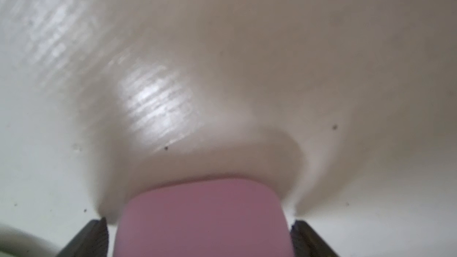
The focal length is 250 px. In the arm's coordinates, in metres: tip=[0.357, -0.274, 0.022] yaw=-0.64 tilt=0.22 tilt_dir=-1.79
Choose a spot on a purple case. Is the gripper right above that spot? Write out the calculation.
Purple case: pixel (200, 248)
Going straight down, the gripper lands at: (196, 214)
Error right in the picture ≈ -0.001 m
Error up in the picture ≈ 0.026 m, after correcting for the viewing angle (in raw pixels, the point is below the landing spot)
Picture right, in the arm's axes = (cos(yaw), sin(yaw)) = (cos(-0.64), sin(-0.64)) = (0.802, -0.597)
Picture up, in the arm's axes = (-sin(yaw), cos(yaw)) = (0.597, 0.802)
Move = error right · picture right + error up · picture up = -0.001 · (0.802, -0.597) + 0.026 · (0.597, 0.802) = (0.015, 0.021) m
New position = tip + move = (0.357, -0.274) + (0.015, 0.021) = (0.372, -0.253) m
Length of the move = √(0.015² + 0.021²) = 0.026 m
Lined up (within 0.02 m)? 0.026 ≥ 0.02, so no
